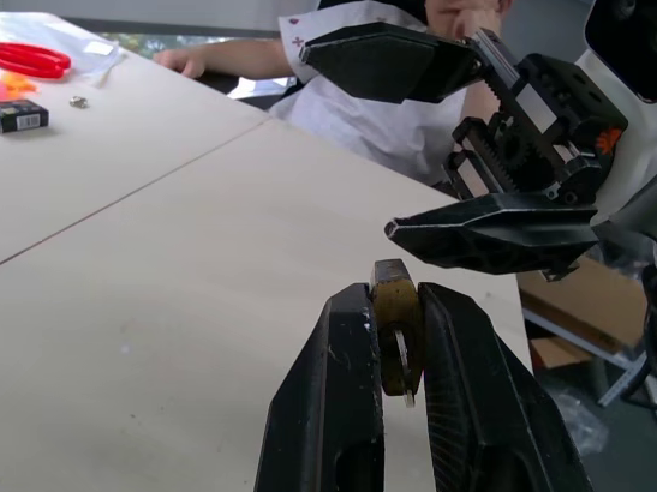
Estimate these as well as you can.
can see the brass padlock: true
